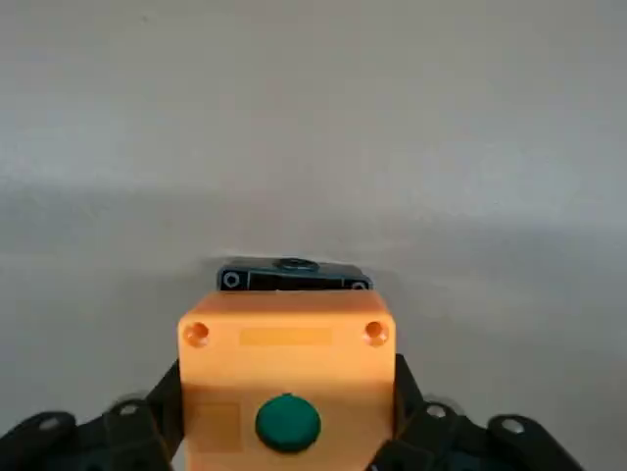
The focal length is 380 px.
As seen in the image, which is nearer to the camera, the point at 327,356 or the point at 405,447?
the point at 405,447

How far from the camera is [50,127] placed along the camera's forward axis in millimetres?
185

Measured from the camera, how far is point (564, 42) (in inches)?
7.66

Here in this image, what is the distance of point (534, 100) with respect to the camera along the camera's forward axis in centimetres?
19.6

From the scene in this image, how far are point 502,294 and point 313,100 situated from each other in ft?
0.469

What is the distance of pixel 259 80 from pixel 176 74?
4.0 centimetres

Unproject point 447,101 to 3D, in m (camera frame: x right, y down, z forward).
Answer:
(0.068, -0.071, 0.194)

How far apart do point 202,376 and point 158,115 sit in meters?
0.131

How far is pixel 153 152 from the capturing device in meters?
0.188

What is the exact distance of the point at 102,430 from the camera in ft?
0.316

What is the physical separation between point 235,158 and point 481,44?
0.453 ft

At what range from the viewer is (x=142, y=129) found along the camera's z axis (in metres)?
0.187

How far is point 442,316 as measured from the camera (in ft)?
0.668

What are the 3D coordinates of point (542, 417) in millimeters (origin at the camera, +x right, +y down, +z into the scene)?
(128, 99, 212)

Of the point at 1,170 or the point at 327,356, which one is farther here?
the point at 1,170

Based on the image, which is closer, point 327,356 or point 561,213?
point 327,356

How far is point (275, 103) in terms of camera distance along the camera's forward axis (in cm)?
18.9

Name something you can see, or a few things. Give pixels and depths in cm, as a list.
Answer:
- orange button box (287, 378): 12.4 cm
